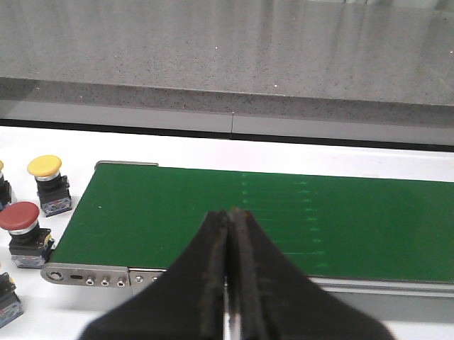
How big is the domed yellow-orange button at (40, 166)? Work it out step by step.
Real size ≈ 3.7 cm
Opposite edges: (28, 166), (60, 166)
Size in pixels = 60 − 28 = 32 px
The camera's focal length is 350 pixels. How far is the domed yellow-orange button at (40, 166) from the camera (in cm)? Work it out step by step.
Depth = focal length × real size ÷ size in pixels = 350 × 3.7 ÷ 32 = 40.5 cm
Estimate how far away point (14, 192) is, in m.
0.490
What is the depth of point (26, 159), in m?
0.549
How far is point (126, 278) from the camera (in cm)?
32.8
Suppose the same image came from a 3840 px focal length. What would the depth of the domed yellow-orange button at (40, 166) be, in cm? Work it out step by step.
Depth = focal length × real size ÷ size in pixels = 3840 × 3.7 ÷ 32 = 444.0 cm
